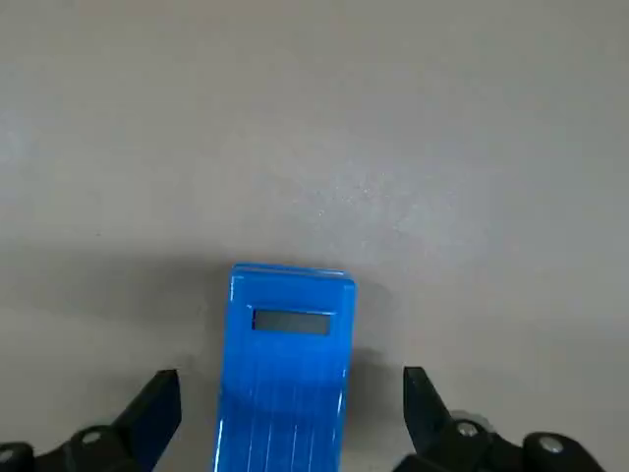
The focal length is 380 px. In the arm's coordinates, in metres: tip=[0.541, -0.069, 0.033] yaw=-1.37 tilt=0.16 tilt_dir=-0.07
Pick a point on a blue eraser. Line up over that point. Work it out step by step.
Blue eraser: pixel (286, 365)
Spot straight below the gripper: (294, 371)
Error right in the image ≈ -0.002 m
Error up in the image ≈ 0.004 m
Image right, in the arm's axes = (cos(yaw), sin(yaw)) = (cos(-1.37), sin(-1.37)) = (0.199, -0.980)
Image up, in the arm's axes = (-sin(yaw), cos(yaw)) = (0.980, 0.199)
Move = error right * image right + error up * image up = -0.002 * (0.199, -0.980) + 0.004 * (0.980, 0.199) = (0.004, 0.003) m
Target = tip + move = (0.541, -0.069) + (0.004, 0.003) = (0.545, -0.066) m
Length of the move = sqrt(0.004^2 + 0.003^2) = 0.005 m
Already lined up (within 0.02 m)? 0.005 < 0.02, so yes
